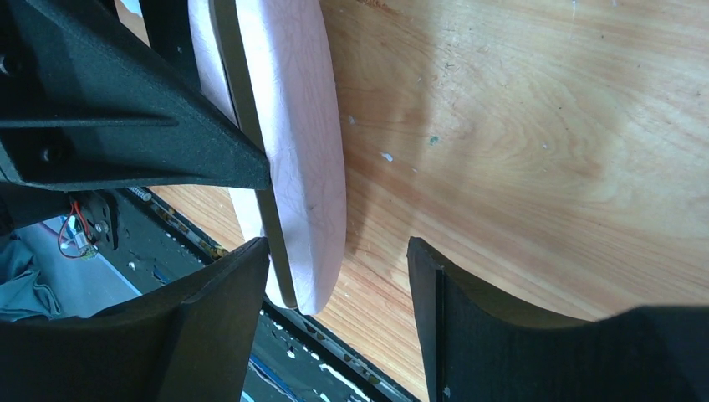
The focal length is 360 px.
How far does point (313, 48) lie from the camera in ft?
0.405

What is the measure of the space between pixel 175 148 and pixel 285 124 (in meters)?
0.038

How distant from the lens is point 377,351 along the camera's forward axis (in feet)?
0.756

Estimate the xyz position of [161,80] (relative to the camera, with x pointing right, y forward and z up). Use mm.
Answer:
(-57, 108, 36)

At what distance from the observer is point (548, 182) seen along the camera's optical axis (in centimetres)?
14.3

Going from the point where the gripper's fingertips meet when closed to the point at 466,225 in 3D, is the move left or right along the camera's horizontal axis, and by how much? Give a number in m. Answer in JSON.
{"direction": "right", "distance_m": 0.060}

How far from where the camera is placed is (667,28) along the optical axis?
110 millimetres

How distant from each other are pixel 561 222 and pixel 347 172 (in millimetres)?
104

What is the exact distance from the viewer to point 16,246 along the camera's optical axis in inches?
24.55

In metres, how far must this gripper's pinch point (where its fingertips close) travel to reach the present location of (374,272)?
0.068

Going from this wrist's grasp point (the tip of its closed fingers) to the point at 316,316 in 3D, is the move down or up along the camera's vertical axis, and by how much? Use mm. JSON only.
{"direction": "down", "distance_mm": 63}

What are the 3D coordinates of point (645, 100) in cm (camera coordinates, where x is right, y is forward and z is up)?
(9.8, 11.8, 3.3)

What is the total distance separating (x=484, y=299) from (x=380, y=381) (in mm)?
196

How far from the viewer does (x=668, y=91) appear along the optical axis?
115 mm

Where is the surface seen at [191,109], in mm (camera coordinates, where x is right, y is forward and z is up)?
(-50, 112, 28)

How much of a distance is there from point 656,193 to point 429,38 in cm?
10.2

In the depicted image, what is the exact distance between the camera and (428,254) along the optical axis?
0.119 metres

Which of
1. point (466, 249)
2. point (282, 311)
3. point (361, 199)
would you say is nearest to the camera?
point (466, 249)

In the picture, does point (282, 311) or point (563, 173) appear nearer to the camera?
point (563, 173)

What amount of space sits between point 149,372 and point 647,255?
0.533 feet

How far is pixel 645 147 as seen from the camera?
0.122 meters

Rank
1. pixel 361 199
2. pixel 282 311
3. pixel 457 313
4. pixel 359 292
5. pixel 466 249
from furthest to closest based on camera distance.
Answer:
pixel 282 311 → pixel 359 292 → pixel 361 199 → pixel 466 249 → pixel 457 313

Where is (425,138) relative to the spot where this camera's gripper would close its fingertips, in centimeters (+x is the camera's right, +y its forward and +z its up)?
(4.0, 1.6, 4.7)

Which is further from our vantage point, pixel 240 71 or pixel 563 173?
pixel 563 173

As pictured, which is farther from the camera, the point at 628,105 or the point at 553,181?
the point at 553,181

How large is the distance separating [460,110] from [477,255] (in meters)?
0.068

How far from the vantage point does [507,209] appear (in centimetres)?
15.6
